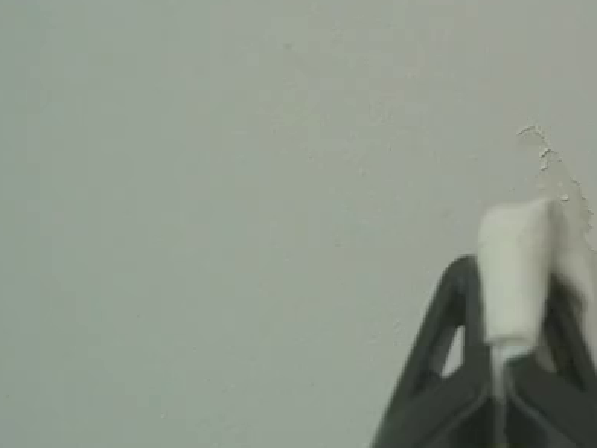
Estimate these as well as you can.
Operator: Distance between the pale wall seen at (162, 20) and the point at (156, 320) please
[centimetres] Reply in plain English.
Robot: Roughly 15.2 centimeters in a straight line.
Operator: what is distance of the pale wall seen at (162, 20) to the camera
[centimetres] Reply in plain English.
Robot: Roughly 41.6 centimeters from the viewpoint.
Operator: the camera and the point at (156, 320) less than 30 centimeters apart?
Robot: No.
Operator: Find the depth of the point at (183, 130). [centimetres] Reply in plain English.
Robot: About 40.3 centimeters.
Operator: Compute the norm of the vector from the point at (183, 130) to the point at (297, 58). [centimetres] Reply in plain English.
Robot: Roughly 6.7 centimeters.
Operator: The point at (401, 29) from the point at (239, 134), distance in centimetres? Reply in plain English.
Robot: Looks like 9.5 centimeters.
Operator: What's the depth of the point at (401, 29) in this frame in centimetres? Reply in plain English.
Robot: 37.2 centimeters from the camera.
